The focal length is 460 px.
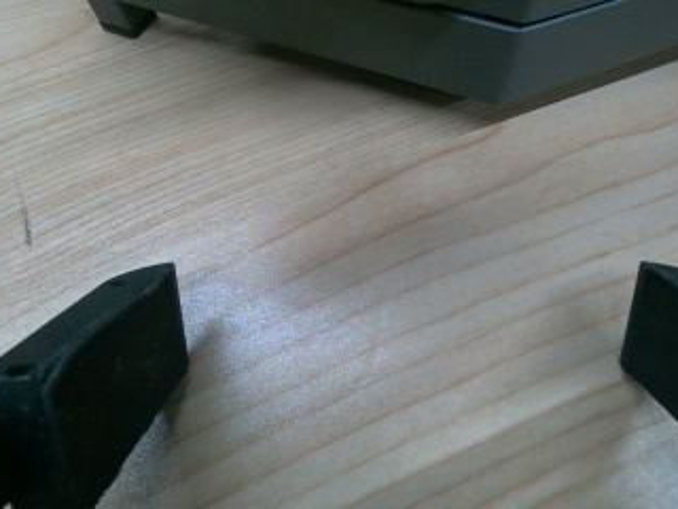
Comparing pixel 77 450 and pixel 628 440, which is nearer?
pixel 77 450

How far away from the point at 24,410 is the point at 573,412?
72 millimetres

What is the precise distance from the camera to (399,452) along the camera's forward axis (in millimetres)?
71

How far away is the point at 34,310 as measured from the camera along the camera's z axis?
0.258 ft

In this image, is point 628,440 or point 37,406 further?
point 628,440

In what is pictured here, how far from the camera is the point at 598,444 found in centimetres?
7.0

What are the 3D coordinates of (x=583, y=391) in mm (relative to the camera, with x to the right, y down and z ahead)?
(38, 21, 70)

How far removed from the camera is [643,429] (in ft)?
0.218

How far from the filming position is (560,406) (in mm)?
73

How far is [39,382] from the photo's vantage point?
4.2cm

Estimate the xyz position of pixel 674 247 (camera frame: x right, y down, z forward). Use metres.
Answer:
(0.061, -0.001, 0.080)

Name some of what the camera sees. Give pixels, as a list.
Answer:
- short dark scratch (28, 230)

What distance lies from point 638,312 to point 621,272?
1.8 cm

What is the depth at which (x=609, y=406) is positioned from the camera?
0.224ft

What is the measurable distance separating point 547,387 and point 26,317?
8.8 cm

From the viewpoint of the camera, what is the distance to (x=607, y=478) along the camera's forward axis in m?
0.069

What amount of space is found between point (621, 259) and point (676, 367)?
0.089 ft
